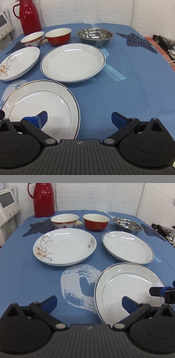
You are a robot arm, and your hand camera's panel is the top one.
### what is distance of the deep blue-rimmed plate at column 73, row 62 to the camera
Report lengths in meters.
Approximately 0.282 meters.

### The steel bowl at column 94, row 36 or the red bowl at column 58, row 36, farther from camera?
The steel bowl.

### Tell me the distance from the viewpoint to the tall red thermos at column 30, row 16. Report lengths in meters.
Approximately 0.450 meters.

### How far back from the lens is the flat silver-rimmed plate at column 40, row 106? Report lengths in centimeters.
Approximately 18.8 centimeters.

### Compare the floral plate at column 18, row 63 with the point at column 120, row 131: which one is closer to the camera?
The point at column 120, row 131.

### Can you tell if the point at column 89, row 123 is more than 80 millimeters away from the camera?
Yes.

